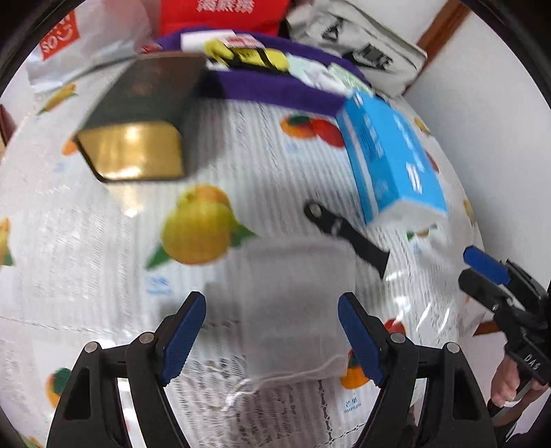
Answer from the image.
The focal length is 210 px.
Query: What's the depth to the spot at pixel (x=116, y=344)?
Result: I'd say 9.8 cm.
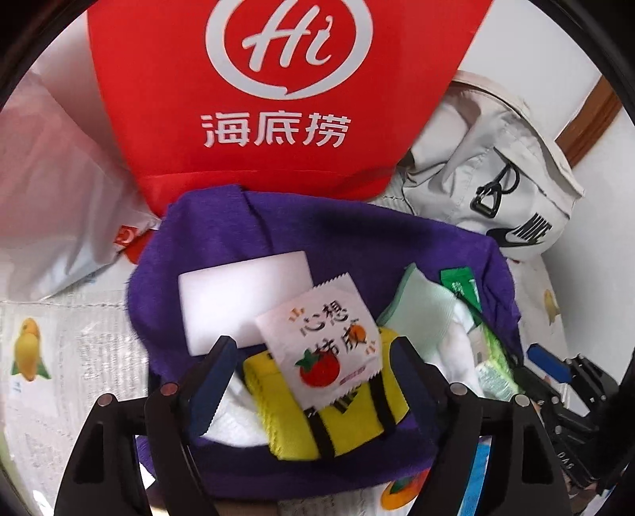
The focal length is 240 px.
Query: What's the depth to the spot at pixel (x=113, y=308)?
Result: I'd say 14.9 cm.
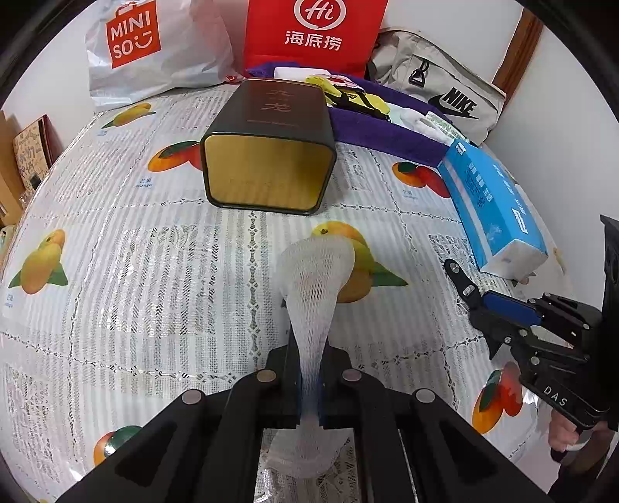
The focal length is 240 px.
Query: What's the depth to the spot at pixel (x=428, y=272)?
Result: I'd say 16.8 cm.
